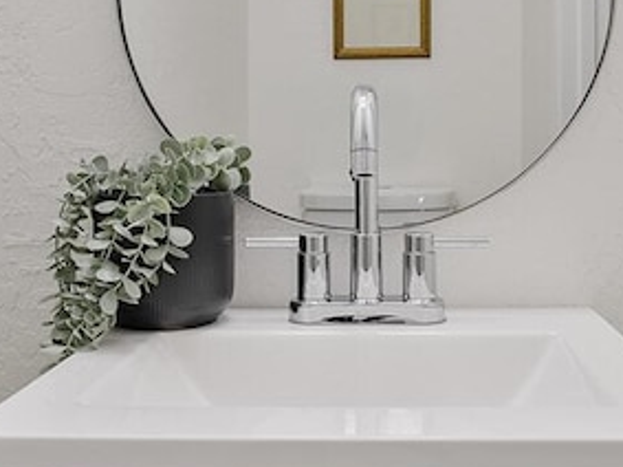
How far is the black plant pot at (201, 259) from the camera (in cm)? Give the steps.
Edges: (231, 193), (152, 332)
Real span ≈ 15.7 cm
Span in pixels = √((231 − 152)² + (332 − 193)²) = 160 px
Focal length ≈ 1310 px
Depth = focal length × real span / span in pixels = 1310 × 15.7 / 160 = 128.5 cm
